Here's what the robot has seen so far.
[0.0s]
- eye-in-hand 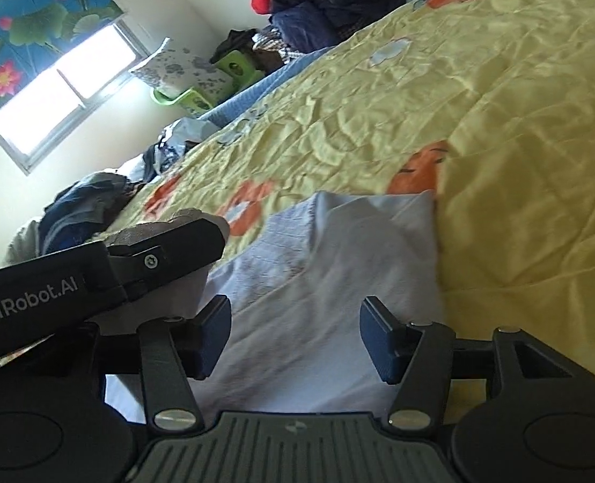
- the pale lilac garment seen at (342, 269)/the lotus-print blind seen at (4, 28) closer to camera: pale lilac garment
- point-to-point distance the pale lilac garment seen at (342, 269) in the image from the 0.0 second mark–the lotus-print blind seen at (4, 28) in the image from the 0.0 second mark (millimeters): 2610
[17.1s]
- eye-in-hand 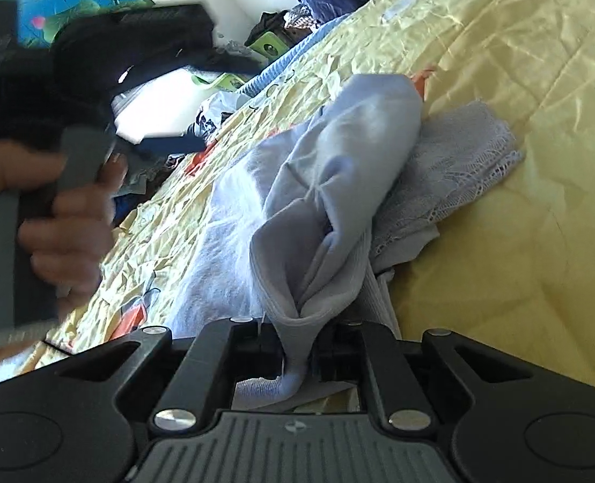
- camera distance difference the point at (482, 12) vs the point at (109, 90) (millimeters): 68
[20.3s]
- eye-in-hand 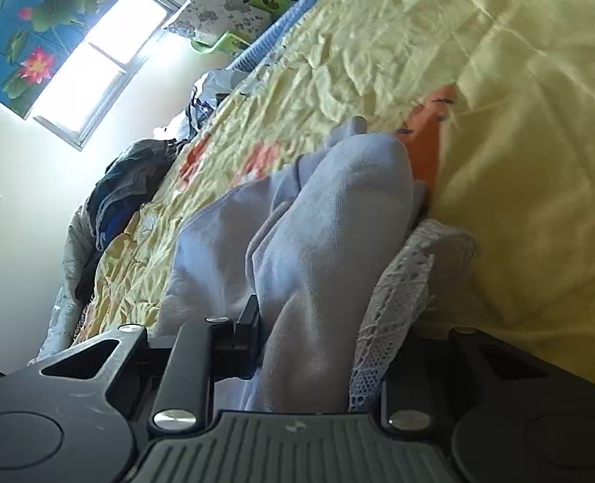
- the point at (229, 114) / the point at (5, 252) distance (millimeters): 1967
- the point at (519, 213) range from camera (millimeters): 117
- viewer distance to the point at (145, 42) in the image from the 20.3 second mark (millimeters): 2105
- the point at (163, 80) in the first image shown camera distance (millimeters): 2012
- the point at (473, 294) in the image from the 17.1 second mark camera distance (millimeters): 126
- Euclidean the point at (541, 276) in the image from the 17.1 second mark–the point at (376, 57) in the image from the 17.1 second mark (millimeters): 331
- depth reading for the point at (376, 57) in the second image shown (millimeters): 372
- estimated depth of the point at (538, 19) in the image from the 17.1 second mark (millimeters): 190
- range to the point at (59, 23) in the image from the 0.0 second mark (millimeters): 1883
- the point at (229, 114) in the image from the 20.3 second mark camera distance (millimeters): 619
